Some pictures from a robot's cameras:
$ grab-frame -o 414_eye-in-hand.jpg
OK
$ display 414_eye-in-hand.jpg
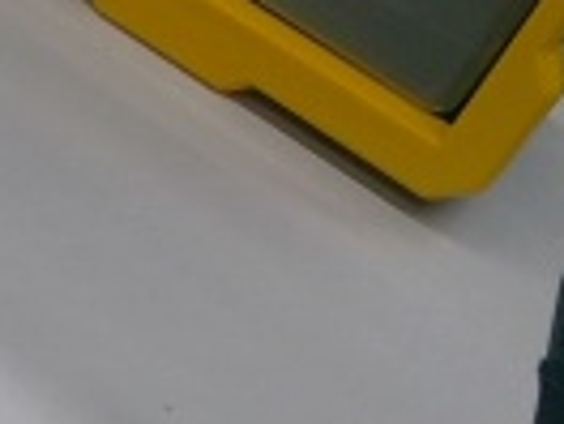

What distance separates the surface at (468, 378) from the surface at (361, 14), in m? 0.105
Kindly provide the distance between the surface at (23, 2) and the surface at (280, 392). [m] 0.150
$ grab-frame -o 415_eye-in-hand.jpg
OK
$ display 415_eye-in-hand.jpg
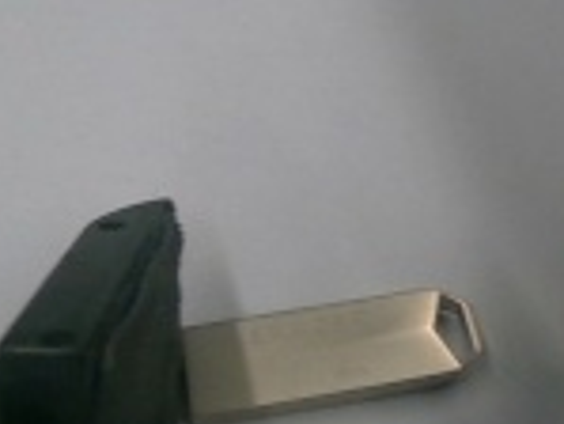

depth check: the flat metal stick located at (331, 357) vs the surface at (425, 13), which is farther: surface at (425, 13)
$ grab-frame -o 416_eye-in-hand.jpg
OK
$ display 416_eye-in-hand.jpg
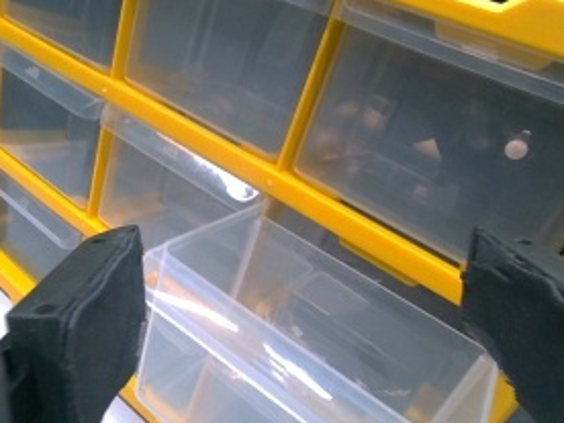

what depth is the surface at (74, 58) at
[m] 0.270
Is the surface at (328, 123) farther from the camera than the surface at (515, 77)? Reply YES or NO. YES
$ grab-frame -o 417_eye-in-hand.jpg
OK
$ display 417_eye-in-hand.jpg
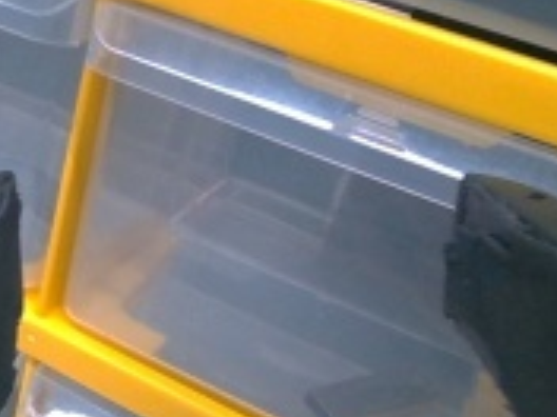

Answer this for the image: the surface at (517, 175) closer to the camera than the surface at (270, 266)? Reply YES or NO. YES
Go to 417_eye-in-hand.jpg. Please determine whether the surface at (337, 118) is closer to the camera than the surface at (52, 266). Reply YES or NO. YES
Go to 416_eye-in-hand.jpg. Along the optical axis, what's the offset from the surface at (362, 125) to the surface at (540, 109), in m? -0.034
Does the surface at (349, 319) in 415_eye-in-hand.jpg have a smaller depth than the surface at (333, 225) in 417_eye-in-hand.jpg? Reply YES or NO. YES
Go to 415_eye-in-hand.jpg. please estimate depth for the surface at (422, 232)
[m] 0.119
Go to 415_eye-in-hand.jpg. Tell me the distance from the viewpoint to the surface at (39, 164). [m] 0.124
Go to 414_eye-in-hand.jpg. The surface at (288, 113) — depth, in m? 0.297
